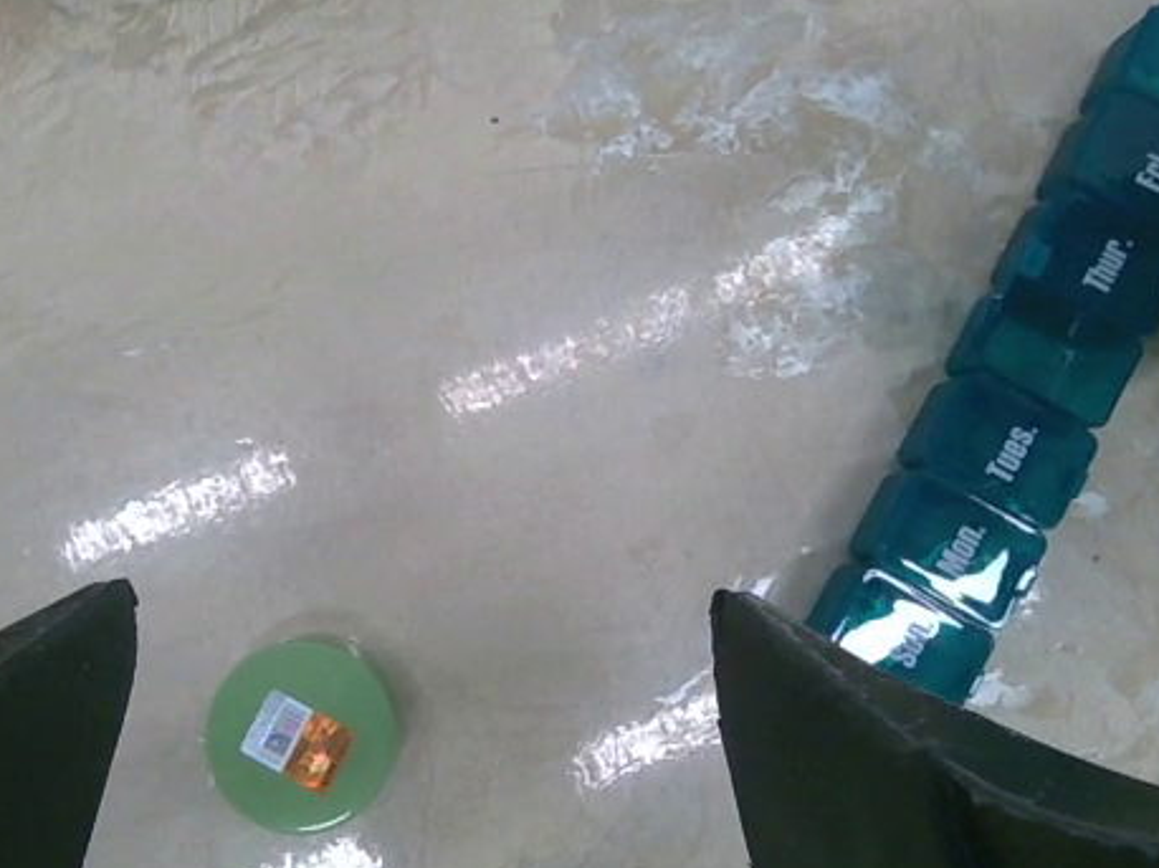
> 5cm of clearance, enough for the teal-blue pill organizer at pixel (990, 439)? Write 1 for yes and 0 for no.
1
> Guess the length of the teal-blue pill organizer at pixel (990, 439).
Approx. 4.3cm
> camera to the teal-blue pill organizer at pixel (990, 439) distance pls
Approx. 25.1cm
